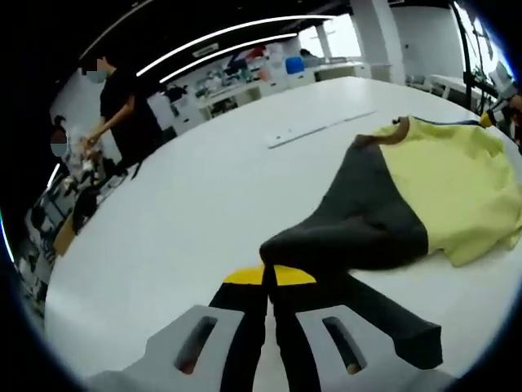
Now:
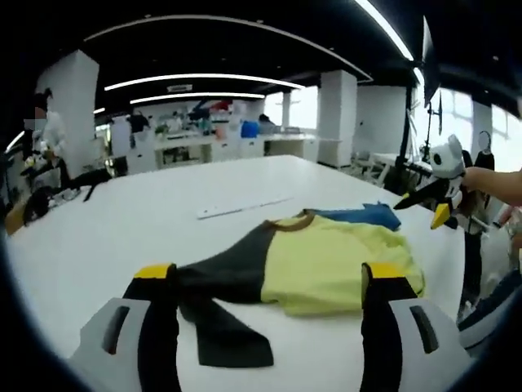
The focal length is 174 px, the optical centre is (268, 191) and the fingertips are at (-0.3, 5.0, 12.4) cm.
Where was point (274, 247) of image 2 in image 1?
[391, 165]
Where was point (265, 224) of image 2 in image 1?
[360, 140]
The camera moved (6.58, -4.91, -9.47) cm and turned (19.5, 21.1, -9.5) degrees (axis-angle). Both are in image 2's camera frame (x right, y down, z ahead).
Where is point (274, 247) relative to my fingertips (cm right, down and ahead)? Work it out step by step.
Same point in image 1: (391, 165)
Lens distortion: too large to triangulate
Depth by eye: about 32.6 cm
Right of the camera: about 1.2 cm
Down from the camera: about 10.7 cm
Offset = (right, down, depth) - fingertips = (1.2, 10.7, 32.6) - (-0.3, 5.0, 12.4) = (1.5, 5.7, 20.2) cm
Would the fingertips close on that exact spot? no
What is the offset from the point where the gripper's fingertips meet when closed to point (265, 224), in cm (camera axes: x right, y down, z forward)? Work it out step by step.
Same point in image 1: (360, 140)
Lens distortion: too large to triangulate
Depth by eye: about 39.2 cm
Right of the camera: about -0.7 cm
Down from the camera: about 7.6 cm
Offset = (right, down, depth) - fingertips = (-0.7, 7.6, 39.2) - (-0.3, 5.0, 12.4) = (-0.4, 2.6, 26.8) cm
Would the fingertips close on that exact spot? no
